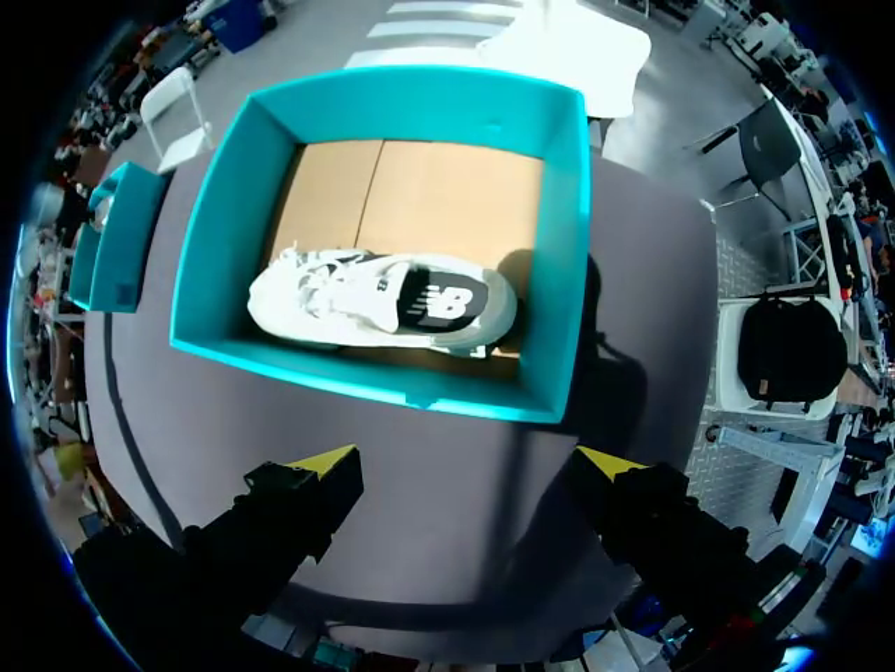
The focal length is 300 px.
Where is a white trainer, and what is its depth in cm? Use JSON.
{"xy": [378, 300], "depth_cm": 21.3}
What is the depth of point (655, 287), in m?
0.334
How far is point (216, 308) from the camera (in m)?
0.245
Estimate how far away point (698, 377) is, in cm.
34.1
